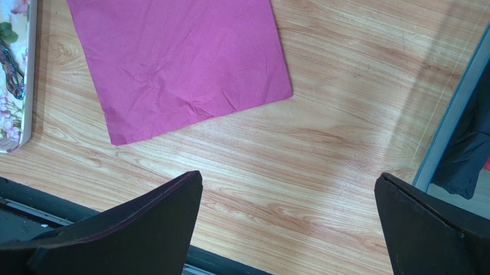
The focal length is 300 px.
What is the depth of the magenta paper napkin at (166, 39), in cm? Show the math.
True span ≈ 19.7 cm
Opposite edges: (87, 62), (271, 9)
Span in the image = √((271 − 87)² + (62 − 9)²) = 191 px
Depth = focal length × true span / span in the image = 300 × 19.7 / 191 = 30.9 cm
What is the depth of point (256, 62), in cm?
28.8
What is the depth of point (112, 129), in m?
0.310
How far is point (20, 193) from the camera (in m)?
0.354
